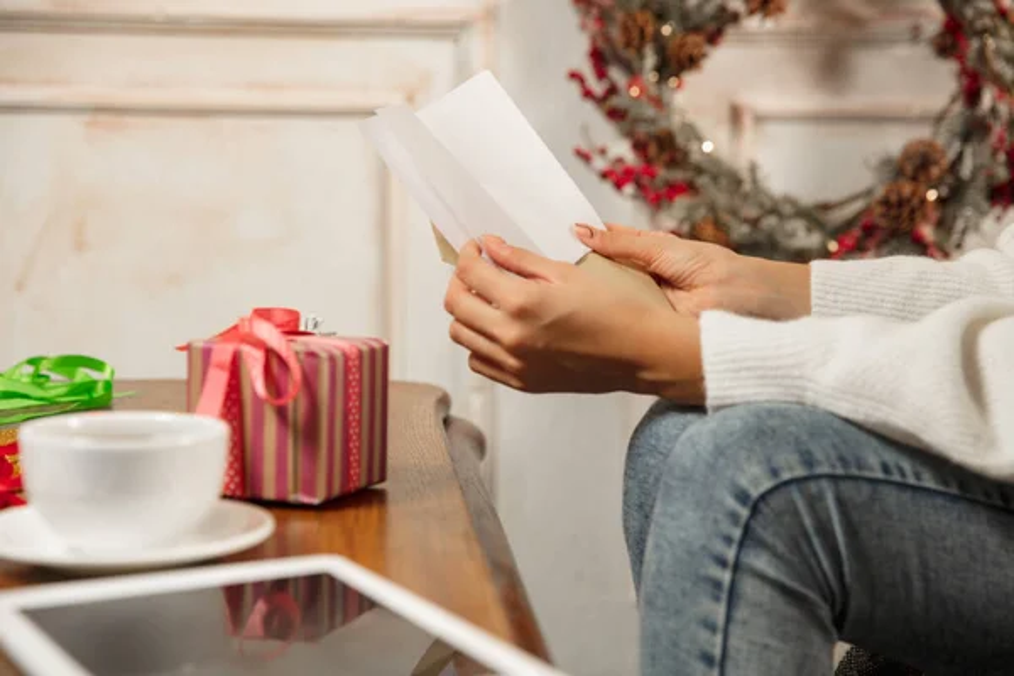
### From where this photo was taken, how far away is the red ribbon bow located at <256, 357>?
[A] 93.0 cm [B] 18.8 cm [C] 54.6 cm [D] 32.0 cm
A

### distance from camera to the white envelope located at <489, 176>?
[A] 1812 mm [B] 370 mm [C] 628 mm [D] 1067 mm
D

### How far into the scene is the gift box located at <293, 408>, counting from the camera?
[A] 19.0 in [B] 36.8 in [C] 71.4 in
B

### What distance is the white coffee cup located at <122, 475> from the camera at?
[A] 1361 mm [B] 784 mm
B

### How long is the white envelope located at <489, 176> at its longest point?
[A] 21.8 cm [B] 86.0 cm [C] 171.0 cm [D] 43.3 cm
A

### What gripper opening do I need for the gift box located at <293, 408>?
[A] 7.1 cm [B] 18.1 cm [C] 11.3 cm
C

